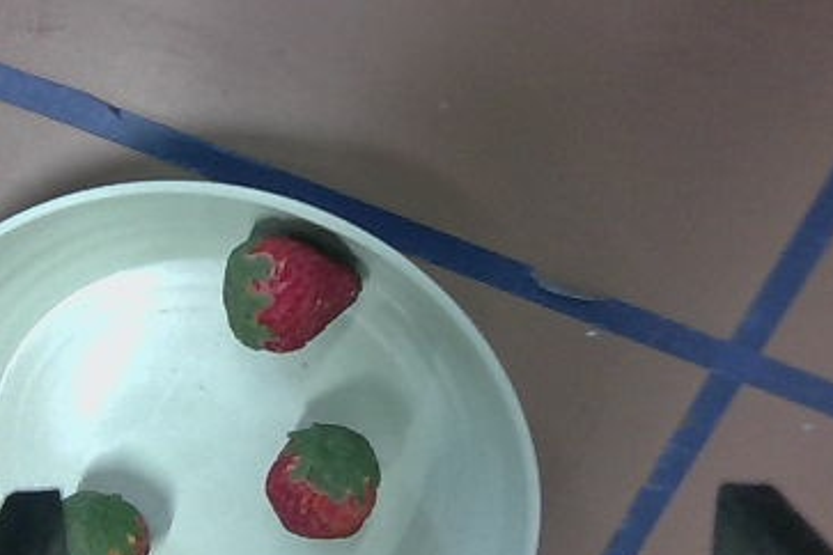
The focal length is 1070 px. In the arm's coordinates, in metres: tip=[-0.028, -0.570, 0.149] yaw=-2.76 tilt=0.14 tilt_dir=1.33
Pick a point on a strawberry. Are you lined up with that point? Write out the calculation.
Strawberry: at (324, 478)
Going straight down, the gripper lands at: (403, 252)
Offset right in the image ≈ -0.021 m
Offset up in the image ≈ -0.064 m
Image right, in the arm's axes = (cos(yaw), sin(yaw)) = (cos(-2.76), sin(-2.76)) = (-0.928, -0.372)
Image up, in the arm's axes = (-sin(yaw), cos(yaw)) = (0.372, -0.928)
Move = offset right · image right + offset up · image up = -0.021 · (-0.928, -0.372) + (-0.064) · (0.372, -0.928) = (-0.004, 0.067) m
New position = tip + move = (-0.028, -0.570) + (-0.004, 0.067) = (-0.032, -0.503) m
Length of the move = √((-0.004)² + 0.067²) = 0.067 m
Lined up (within 0.02 m)? 0.067 ≥ 0.02, so no
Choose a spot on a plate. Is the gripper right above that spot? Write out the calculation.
Plate: at (69, 358)
Going straight down, the gripper lands at: (403, 252)
Offset right in the image ≈ -0.097 m
Offset up in the image ≈ -0.041 m
Image right, in the arm's axes = (cos(yaw), sin(yaw)) = (cos(-2.76), sin(-2.76)) = (-0.928, -0.372)
Image up, in the arm's axes = (-sin(yaw), cos(yaw)) = (0.372, -0.928)
Move = offset right · image right + offset up · image up = -0.097 · (-0.928, -0.372) + (-0.041) · (0.372, -0.928) = (0.075, 0.074) m
New position = tip + move = (-0.028, -0.570) + (0.075, 0.074) = (0.047, -0.496) m
Length of the move = √(0.075² + 0.074²) = 0.105 m
Lined up (within 0.02 m)? 0.105 ≥ 0.02, so no
